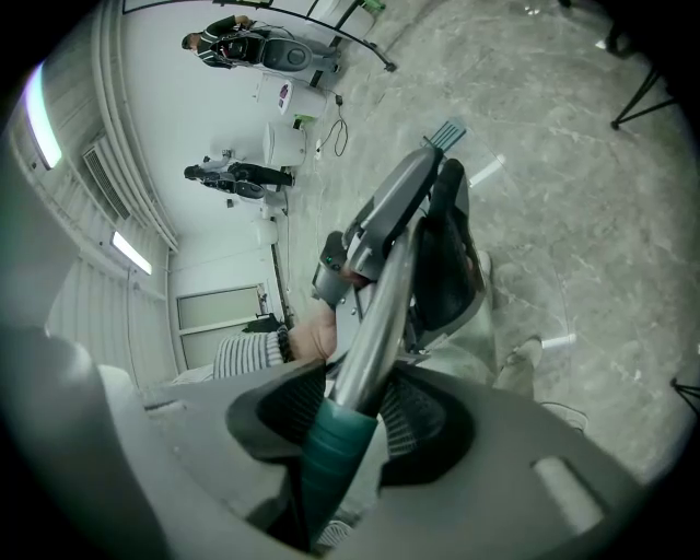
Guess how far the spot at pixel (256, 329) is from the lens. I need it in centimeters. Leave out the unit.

314.6

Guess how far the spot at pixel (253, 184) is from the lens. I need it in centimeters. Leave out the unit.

196.6

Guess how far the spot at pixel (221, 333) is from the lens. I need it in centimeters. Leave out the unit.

300.8

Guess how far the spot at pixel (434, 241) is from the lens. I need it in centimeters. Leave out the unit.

10.9

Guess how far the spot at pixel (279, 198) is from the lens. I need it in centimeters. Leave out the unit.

264.1

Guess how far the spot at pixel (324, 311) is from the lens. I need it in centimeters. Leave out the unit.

15.0

